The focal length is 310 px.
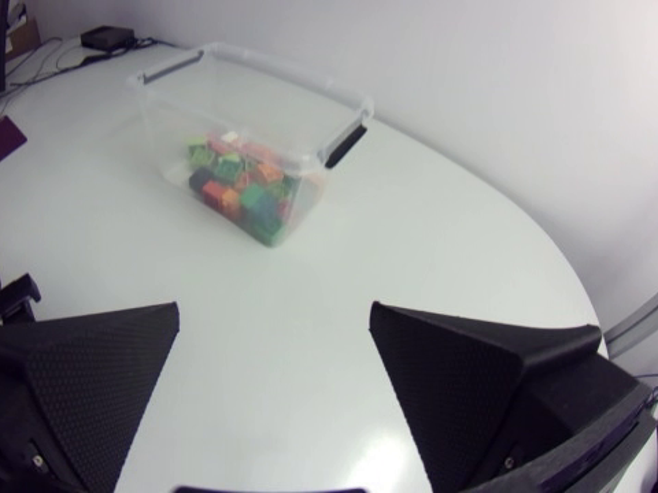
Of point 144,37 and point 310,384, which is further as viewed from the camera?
point 144,37

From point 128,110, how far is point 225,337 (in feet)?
1.790

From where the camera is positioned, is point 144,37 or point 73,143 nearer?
point 73,143

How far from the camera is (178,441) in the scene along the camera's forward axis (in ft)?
0.807

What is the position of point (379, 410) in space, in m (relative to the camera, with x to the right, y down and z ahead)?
(0.063, 0.186, 0.320)

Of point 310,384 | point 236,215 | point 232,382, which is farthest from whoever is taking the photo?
point 236,215

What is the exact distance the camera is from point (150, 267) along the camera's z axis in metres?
0.348

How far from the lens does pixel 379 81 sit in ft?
2.073

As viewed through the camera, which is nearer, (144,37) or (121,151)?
(121,151)

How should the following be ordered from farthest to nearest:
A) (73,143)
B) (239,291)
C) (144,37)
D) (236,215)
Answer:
(144,37)
(73,143)
(236,215)
(239,291)

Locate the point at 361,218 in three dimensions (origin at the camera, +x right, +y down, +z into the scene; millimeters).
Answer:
(51, -43, 484)

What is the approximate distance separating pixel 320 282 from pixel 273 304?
0.068 meters

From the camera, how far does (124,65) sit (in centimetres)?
65.2

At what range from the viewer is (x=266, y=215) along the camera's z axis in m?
0.360

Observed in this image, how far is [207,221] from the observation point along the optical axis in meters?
0.411

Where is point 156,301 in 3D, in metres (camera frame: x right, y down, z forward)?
(-0.202, 0.069, 0.326)

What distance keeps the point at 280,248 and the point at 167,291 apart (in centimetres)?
15.8

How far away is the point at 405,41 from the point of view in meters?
0.539

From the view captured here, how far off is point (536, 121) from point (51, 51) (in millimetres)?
1655

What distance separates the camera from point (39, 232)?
1.042 feet

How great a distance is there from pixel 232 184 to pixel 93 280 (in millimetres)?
222

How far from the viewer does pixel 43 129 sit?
17.18 inches

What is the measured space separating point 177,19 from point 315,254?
2.883 ft
